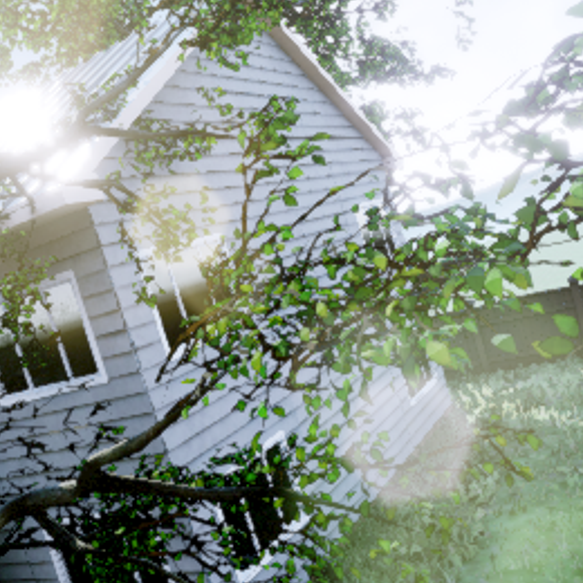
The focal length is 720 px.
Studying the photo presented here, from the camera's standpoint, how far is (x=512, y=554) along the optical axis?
9.63m

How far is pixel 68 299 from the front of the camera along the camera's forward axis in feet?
28.2

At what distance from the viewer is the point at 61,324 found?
8716 millimetres

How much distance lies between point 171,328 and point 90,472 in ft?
18.0

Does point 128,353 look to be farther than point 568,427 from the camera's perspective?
No

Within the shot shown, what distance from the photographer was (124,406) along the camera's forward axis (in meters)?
8.43

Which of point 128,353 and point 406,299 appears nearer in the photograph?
point 406,299

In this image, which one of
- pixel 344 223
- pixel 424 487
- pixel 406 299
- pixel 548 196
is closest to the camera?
pixel 406 299

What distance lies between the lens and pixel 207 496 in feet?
11.4

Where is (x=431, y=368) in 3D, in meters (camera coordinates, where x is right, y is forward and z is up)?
(3.21, 16.59, -1.82)

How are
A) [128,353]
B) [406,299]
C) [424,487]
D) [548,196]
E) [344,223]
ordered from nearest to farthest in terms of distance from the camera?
[406,299] < [548,196] < [128,353] < [424,487] < [344,223]

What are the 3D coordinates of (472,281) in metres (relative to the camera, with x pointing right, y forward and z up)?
(0.43, 1.73, 0.02)

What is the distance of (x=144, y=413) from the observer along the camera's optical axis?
8.32 m

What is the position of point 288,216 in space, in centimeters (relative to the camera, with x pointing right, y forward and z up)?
(-8, 1223, 125)

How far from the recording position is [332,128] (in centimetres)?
1478

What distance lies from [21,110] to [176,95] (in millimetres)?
4324

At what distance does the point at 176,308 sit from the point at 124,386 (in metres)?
1.28

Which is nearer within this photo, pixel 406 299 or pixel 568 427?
pixel 406 299

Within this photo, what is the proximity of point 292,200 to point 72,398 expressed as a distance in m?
6.60

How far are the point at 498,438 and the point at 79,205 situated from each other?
5.84 m

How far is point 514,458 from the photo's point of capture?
13.1 metres

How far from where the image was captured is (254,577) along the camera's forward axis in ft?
29.9

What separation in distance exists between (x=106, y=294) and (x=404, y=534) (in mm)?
5949
